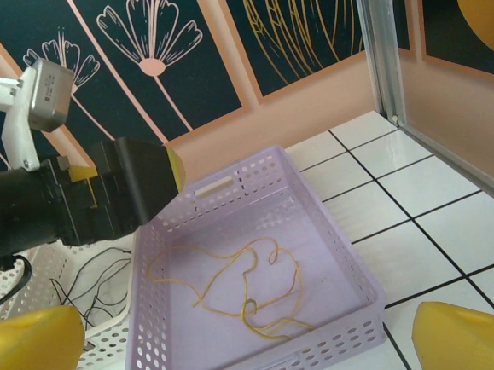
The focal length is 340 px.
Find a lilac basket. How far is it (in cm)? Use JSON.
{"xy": [189, 352], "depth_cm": 40.9}
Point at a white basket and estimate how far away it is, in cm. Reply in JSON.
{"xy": [56, 262], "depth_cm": 62.2}
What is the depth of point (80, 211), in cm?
22.1
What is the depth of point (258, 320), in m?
0.406
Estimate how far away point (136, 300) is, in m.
0.403
